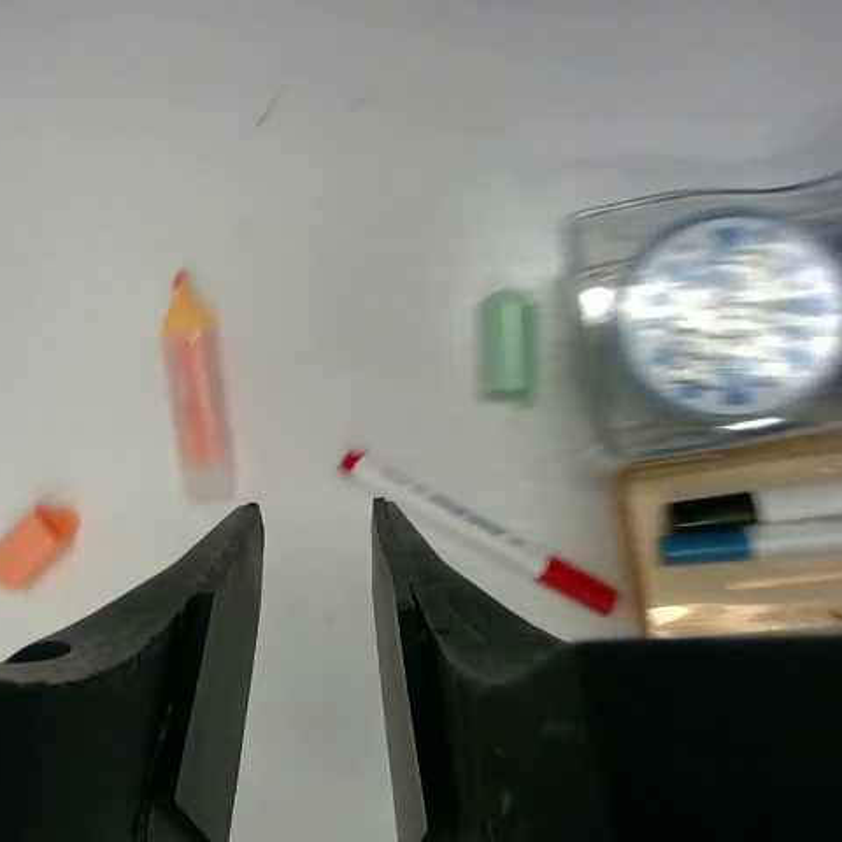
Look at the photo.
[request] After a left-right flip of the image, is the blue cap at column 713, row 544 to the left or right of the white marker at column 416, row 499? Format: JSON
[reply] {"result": "left"}
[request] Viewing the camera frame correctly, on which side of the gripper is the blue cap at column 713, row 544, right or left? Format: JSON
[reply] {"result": "right"}
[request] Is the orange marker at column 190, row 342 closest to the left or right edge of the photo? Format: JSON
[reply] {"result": "left"}
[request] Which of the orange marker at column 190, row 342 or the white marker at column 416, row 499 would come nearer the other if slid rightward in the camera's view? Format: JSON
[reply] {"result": "the orange marker"}
